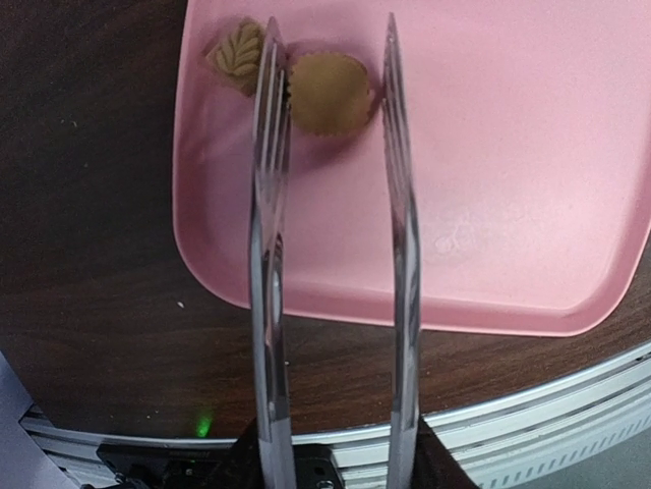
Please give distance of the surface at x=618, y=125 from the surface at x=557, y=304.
They're about 9.5 cm apart.
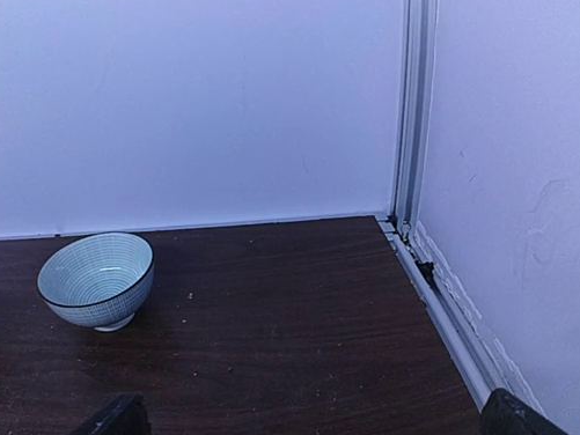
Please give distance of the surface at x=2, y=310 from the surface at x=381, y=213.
They're about 49.0 cm apart.
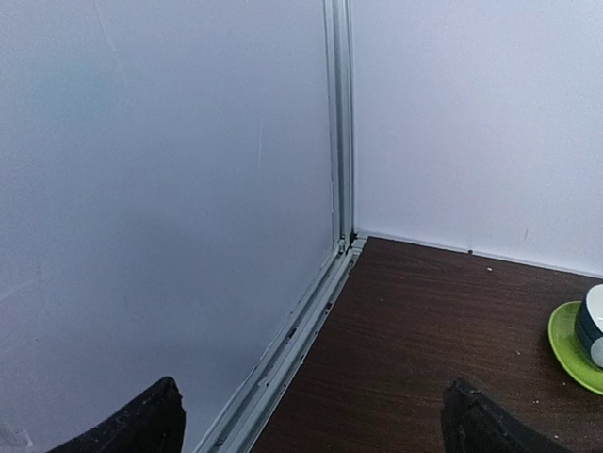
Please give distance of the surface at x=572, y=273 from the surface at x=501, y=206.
They're about 16.9 cm apart.
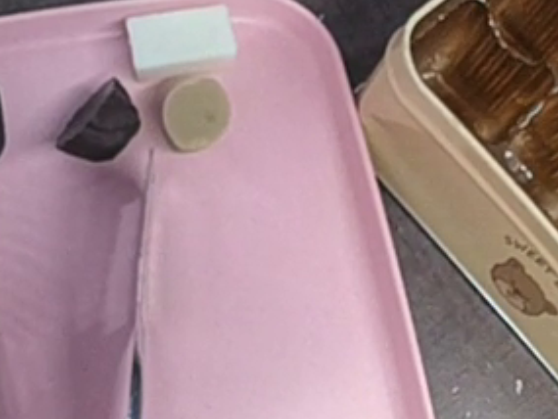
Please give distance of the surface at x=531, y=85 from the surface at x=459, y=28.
They're about 3.2 cm apart.
